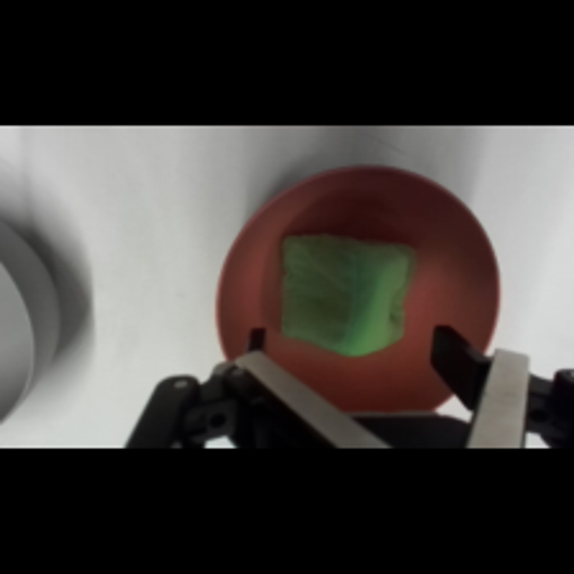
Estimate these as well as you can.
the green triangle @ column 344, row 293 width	9cm
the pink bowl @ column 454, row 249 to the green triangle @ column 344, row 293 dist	8cm
